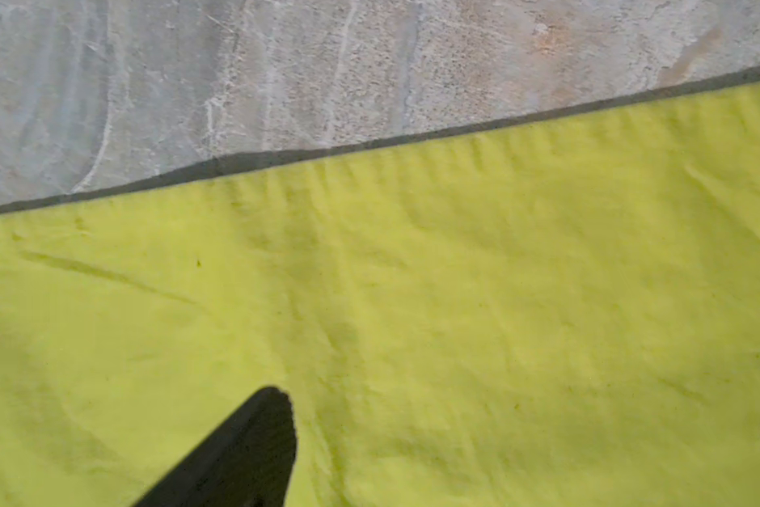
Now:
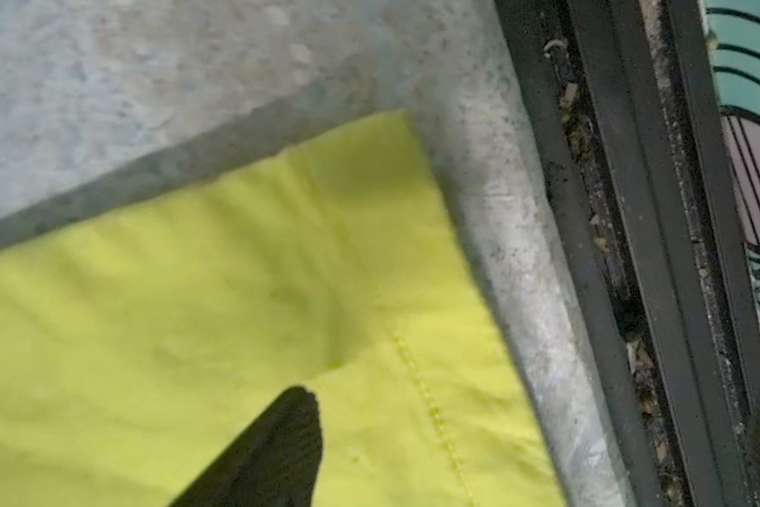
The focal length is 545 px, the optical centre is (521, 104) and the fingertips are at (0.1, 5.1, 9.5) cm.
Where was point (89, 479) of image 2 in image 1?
[734, 223]
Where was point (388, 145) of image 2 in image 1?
out of view
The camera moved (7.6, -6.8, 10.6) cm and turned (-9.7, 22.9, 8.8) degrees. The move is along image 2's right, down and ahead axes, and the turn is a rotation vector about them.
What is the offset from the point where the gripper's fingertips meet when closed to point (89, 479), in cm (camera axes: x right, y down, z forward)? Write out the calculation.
Same point in image 1: (734, 223)
Lens distortion: small
Without the rotation = (734, 223) rotated by (9.7, -22.9, -8.8) degrees = (512, 108)
Parallax in x = 512 − 89 = 423 px
Pixels from centre = 512 − 521 = -9 px
Depth = (focal length × move right − pixels from centre × move ahead) ÷ parallax = (545 × 7.6 − (-9) × 10.6) ÷ 423 = (4142 − (-95.4)) ÷ 423 = 4237.4 ÷ 423 = 10.0 cm
Right of the camera ≈ -8.0 cm
Down from the camera ≈ 6.5 cm
Offset = (right, down, depth) − fingertips = (-8.0, 6.5, 10.0) − (0.1, 5.1, 9.5) = (-8.1, 1.4, 0.5) cm
Is that point where the fingertips would close? no
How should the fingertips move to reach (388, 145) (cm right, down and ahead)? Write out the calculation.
Same point in image 1: out of view, so can't triangulate
Estimated depth ≈ 10.3 cm
Right of the camera = (x − centre x) × depth ÷ focal length = (388 − 521) × 10.3 ÷ 545 = -2.5 cm
Down from the camera = (y − centre y) × depth ÷ focal length = (145 − 104) × 10.3 ÷ 545 = 0.8 cm
Offset = (right, down, depth) − fingertips = (-2.5, 0.8, 10.3) − (0.1, 5.1, 9.5) = (-2.6, -4.3, 0.8) cm
Is that point where the fingertips would close? no
